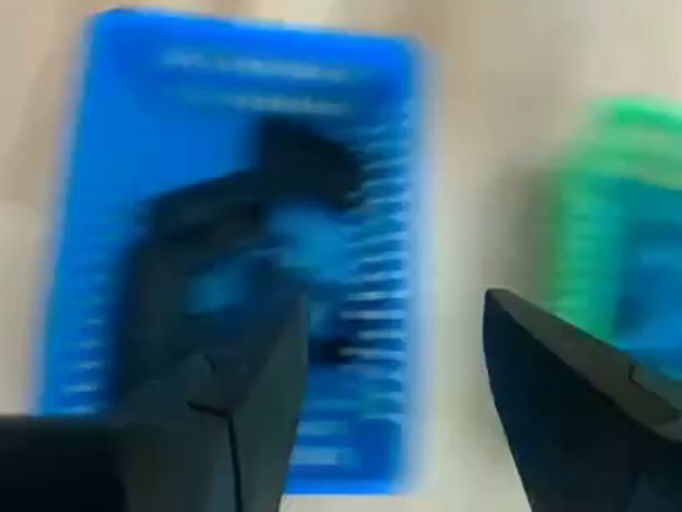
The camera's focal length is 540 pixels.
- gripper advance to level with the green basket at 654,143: 12.2 cm
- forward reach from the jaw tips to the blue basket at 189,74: 11.8 cm
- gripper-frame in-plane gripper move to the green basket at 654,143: 11.6 cm right and 0.3 cm up
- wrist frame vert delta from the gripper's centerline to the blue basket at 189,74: 3.1 cm up
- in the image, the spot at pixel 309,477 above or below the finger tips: below
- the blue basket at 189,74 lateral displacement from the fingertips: 7.2 cm left
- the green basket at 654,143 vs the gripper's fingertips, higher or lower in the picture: higher
